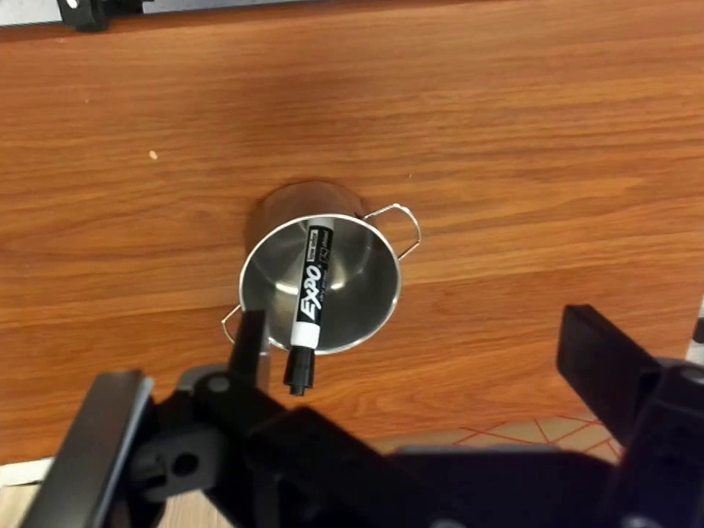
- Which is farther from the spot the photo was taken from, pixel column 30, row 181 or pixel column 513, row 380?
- Pixel column 513, row 380
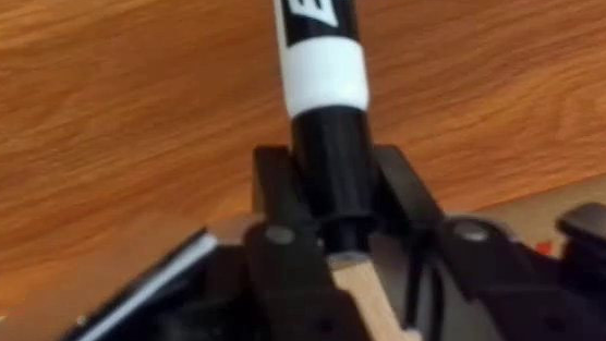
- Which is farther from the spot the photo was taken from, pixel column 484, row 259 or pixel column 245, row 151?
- Pixel column 245, row 151
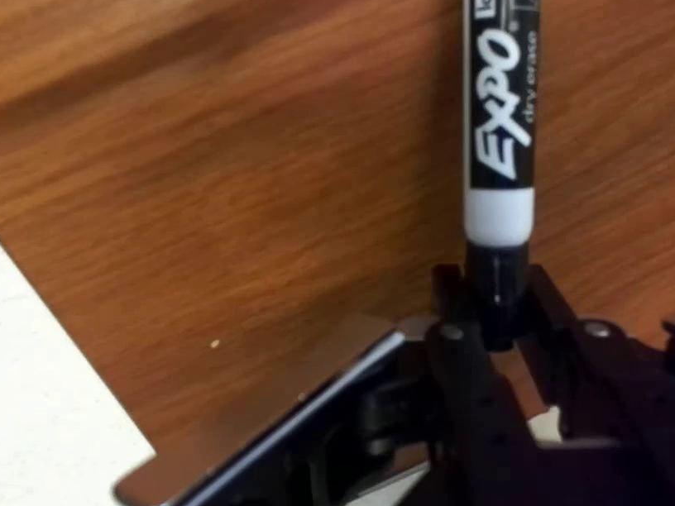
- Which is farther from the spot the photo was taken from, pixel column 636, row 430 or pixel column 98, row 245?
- Pixel column 98, row 245
